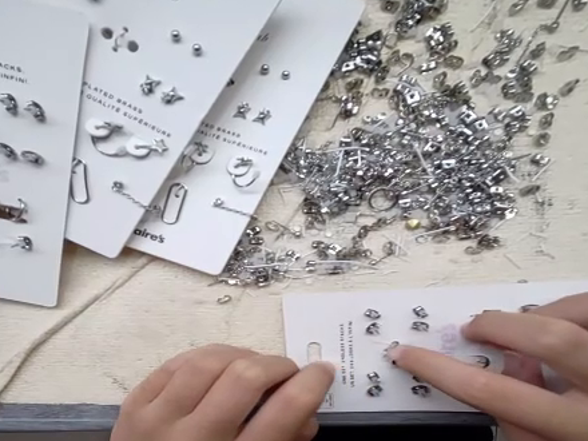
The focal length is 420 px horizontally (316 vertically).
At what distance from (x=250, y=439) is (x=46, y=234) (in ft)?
0.418

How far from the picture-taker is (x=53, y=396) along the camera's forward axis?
16.6cm

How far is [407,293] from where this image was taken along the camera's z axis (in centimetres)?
17.7

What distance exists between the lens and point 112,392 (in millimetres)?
166

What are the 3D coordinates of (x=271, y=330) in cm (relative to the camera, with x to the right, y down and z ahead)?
(-0.9, 6.2, 17.4)

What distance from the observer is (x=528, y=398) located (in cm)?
12.5

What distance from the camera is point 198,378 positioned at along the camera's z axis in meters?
0.131

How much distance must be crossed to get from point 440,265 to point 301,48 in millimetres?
115

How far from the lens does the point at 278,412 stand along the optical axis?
12.5 centimetres

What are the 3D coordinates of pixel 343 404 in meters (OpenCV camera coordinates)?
(0.023, 0.106, 0.168)

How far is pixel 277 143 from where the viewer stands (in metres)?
0.171

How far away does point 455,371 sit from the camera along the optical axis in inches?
5.43

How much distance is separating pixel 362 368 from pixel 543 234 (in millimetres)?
101

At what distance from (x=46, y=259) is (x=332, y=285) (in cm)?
11.7

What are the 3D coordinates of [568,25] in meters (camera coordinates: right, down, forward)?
(0.093, -0.084, 0.191)

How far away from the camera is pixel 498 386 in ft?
0.420
